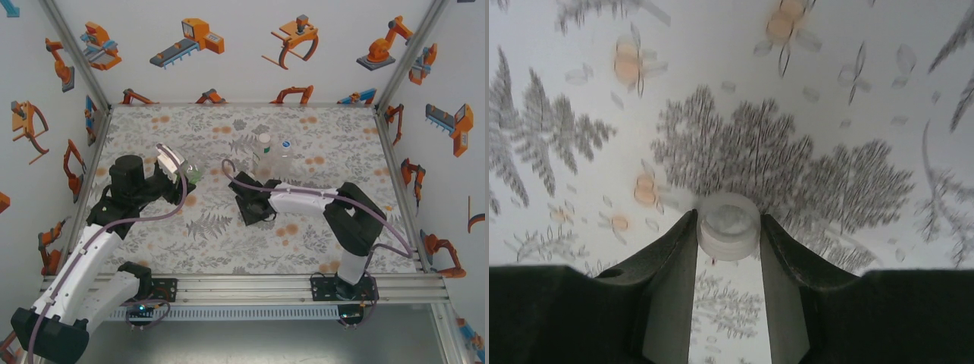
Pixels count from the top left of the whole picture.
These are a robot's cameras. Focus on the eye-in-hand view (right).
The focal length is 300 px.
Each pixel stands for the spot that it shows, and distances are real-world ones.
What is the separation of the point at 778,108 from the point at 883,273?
96 mm

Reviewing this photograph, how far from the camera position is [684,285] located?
102 millimetres

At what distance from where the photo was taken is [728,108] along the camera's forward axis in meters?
0.124

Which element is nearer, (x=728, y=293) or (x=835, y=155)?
(x=835, y=155)

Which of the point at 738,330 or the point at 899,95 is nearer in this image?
the point at 899,95

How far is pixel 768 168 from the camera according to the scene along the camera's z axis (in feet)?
0.446

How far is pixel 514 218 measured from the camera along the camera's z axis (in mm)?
161

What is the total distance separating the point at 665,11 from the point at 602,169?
0.076 meters

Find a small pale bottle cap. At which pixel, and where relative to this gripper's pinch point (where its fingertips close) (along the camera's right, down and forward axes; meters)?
[729, 224], offset (0.000, 0.002, -0.006)

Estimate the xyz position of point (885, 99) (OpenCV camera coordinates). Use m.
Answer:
(0.060, -0.032, 0.117)

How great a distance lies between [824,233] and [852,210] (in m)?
0.018

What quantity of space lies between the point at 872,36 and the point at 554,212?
168 millimetres

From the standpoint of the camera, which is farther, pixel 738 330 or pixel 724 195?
pixel 738 330

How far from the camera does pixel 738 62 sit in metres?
0.114

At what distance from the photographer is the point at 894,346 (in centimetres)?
3.3

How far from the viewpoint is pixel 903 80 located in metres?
0.113

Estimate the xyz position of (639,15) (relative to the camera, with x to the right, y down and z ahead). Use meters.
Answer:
(-0.034, -0.061, 0.109)

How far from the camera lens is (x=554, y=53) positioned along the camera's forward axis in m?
0.117
